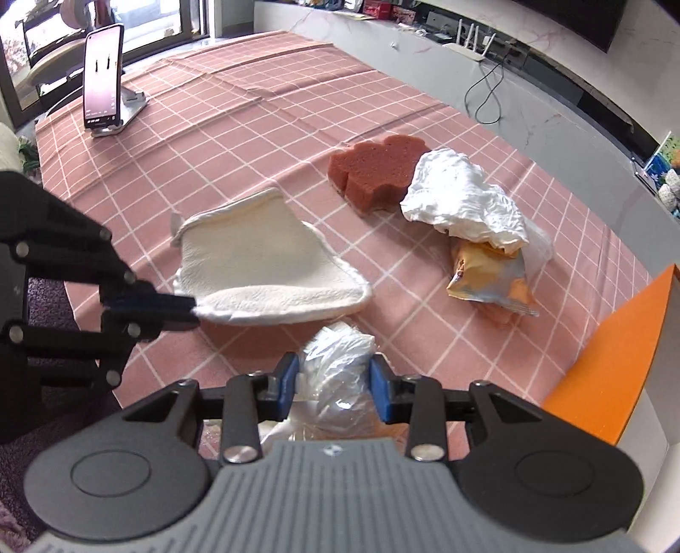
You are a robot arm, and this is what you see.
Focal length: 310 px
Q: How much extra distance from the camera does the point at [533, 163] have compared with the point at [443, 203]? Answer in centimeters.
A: 16.7 cm
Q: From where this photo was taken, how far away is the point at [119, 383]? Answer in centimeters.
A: 11.0 cm
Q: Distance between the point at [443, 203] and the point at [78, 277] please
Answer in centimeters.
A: 24.6 cm
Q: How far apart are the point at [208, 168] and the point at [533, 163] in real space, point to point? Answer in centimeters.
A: 45.9 cm
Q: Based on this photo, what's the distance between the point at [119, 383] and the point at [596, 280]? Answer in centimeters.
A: 44.9 cm
